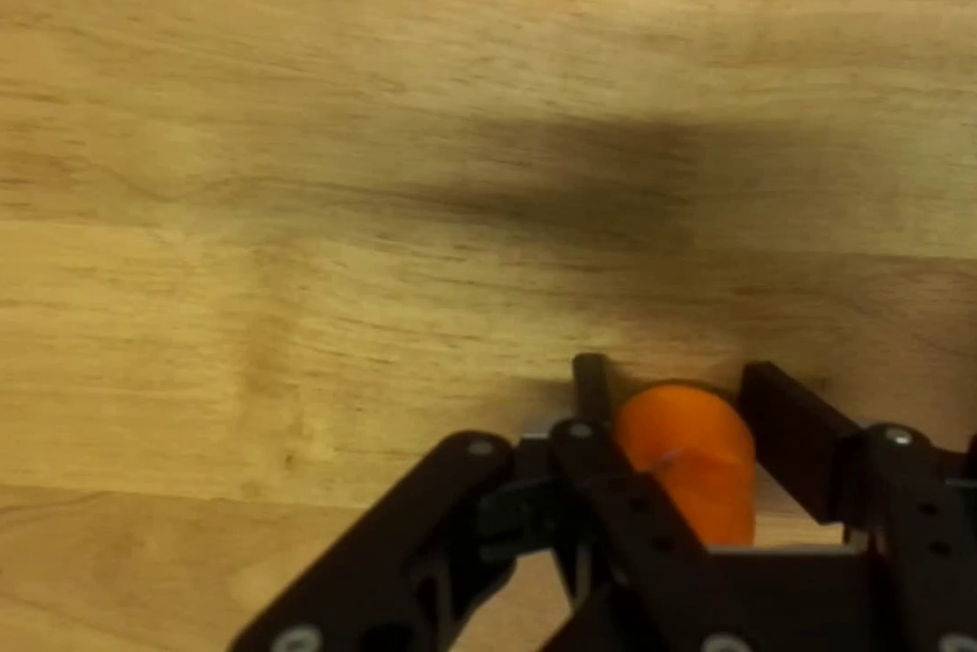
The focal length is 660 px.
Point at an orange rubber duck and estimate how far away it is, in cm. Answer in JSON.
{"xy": [686, 435], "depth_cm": 14.9}
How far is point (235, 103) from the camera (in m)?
0.16
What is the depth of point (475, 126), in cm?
15.6
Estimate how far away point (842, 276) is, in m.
0.16
